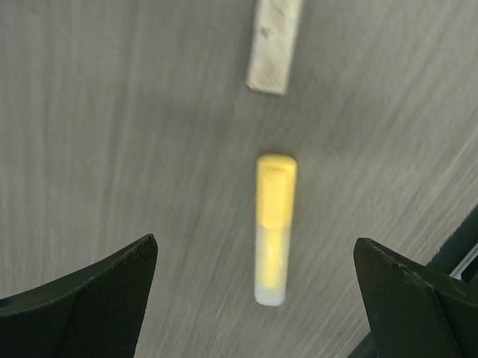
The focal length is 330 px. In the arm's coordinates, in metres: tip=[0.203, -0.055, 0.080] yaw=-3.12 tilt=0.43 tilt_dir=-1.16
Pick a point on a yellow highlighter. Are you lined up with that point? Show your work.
Yellow highlighter: pixel (276, 169)
Where the gripper would land: (276, 188)
Gap right in the image ≈ -0.001 m
Gap up in the image ≈ 0.012 m
Image right, in the arm's axes = (cos(yaw), sin(yaw)) = (cos(-3.12), sin(-3.12)) = (-1.000, -0.022)
Image up, in the arm's axes = (-sin(yaw), cos(yaw)) = (0.022, -1.000)
Move = gap right · image right + gap up · image up = -0.001 · (-1.000, -0.022) + 0.012 · (0.022, -1.000) = (0.001, -0.012) m
Target = tip + move = (0.203, -0.055) + (0.001, -0.012) = (0.204, -0.067) m
Distance to move = √(0.001² + (-0.012)²) = 0.012 m
Lined up (within 0.02 m)? 0.012 < 0.02, so yes
